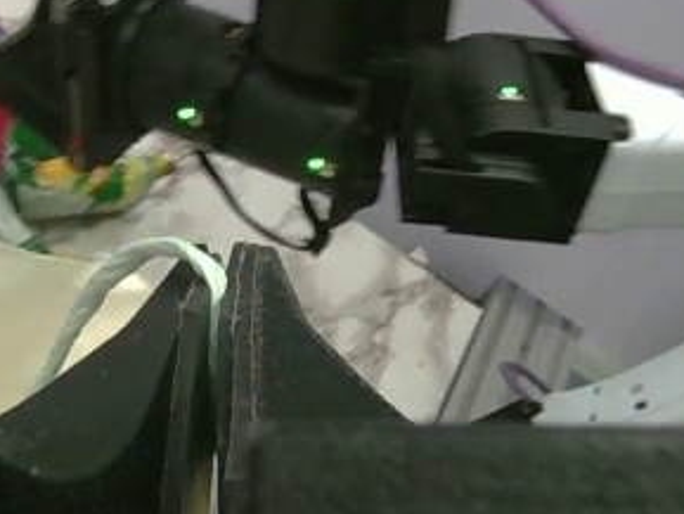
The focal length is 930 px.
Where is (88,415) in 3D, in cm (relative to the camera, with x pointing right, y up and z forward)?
(-2.2, -1.4, 8.1)

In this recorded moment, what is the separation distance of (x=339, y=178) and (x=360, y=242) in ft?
1.559

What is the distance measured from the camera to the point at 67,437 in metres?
0.075

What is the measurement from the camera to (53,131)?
0.419m

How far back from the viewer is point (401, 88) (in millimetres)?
345

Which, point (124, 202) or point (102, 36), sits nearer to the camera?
point (102, 36)

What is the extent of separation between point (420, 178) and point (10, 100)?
20.7cm

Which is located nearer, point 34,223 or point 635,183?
point 635,183

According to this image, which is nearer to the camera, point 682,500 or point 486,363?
point 682,500

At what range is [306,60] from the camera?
12.83 inches

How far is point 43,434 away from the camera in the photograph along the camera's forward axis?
75 millimetres

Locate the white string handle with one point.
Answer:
[126, 271]

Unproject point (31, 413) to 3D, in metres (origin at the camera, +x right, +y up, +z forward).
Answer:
(-0.027, -0.014, 0.081)

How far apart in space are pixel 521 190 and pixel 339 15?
9.5 centimetres

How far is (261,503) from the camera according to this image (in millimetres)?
33

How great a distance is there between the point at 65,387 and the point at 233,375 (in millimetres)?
16

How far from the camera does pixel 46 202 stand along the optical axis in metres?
0.637

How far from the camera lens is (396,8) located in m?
0.318
